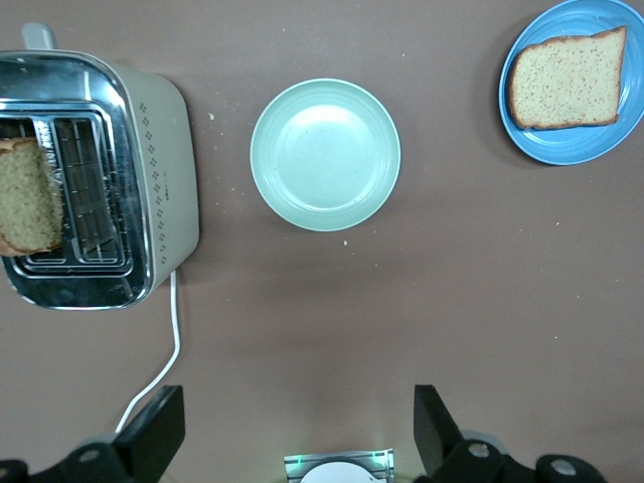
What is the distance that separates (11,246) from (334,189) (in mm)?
363

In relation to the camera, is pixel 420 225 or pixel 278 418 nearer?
pixel 420 225

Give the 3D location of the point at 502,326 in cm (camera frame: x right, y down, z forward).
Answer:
(28.3, 12.9, 61.9)

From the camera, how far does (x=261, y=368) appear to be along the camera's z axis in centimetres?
63.8

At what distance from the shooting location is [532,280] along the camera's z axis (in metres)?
0.595

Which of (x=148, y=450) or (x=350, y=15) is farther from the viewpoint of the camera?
(x=350, y=15)

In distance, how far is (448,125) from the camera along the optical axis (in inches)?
20.74

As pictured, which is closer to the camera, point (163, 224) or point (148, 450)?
point (148, 450)

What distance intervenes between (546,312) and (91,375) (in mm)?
746

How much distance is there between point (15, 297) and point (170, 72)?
0.422m

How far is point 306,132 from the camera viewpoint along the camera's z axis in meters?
0.522

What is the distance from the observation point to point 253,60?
0.501m

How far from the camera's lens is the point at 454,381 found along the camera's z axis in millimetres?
649

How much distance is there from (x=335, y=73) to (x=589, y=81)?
319mm

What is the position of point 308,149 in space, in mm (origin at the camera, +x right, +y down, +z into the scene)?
(-23, -131, 529)

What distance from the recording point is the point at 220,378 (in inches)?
25.31

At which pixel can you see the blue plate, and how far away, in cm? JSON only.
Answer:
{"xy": [579, 149], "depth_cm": 52.4}

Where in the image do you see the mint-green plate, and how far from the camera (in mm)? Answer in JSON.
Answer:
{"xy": [324, 154], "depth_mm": 532}

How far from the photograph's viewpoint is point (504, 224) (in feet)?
1.867
